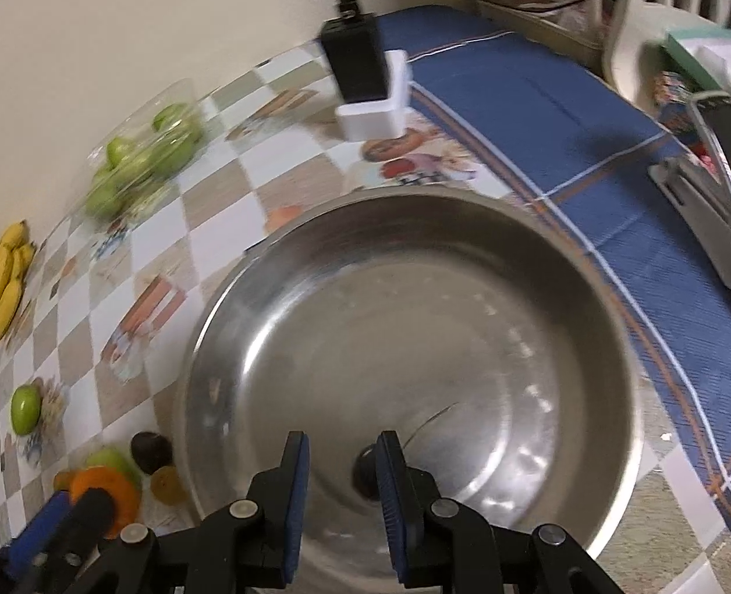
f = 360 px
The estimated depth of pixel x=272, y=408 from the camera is 18.9 cm.
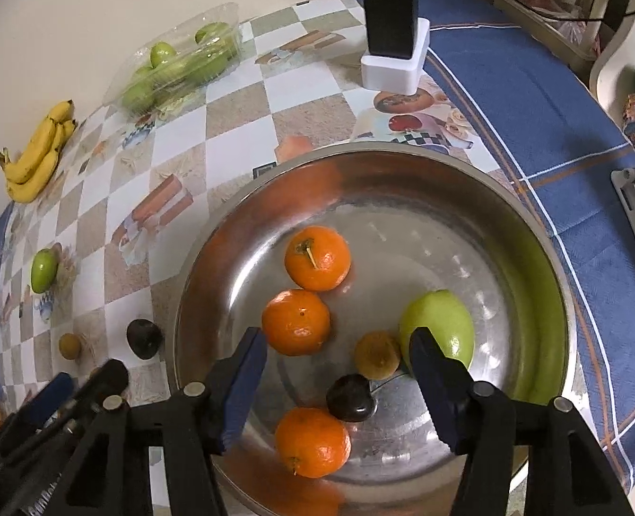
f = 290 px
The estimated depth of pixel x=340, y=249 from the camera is 15.5 cm.
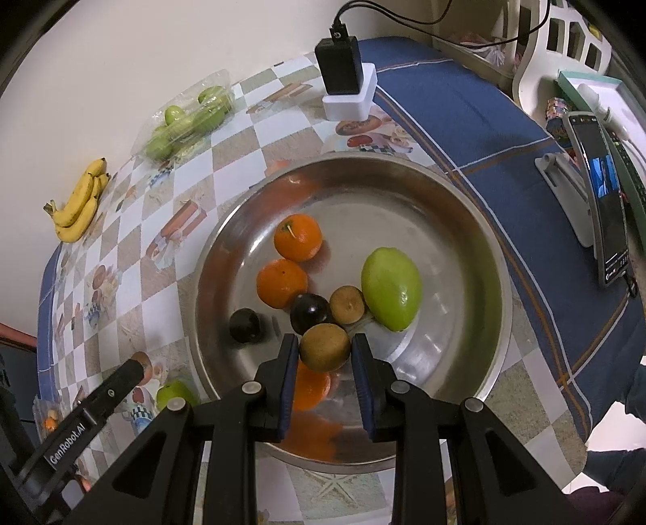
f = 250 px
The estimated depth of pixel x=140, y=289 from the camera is 24.4 cm.
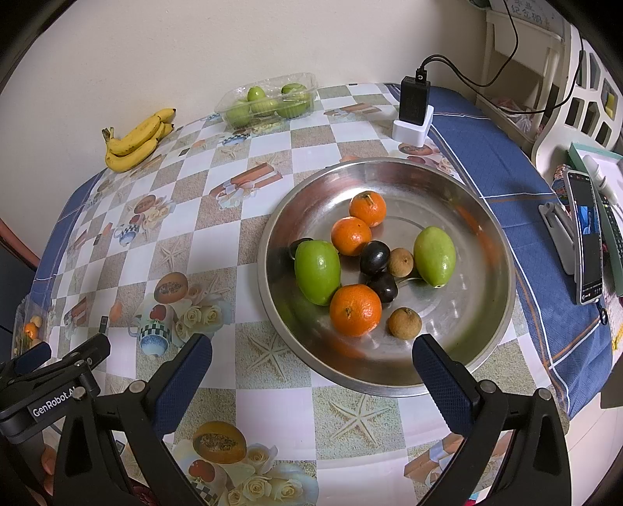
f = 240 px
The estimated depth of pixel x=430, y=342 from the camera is 9.0 cm.
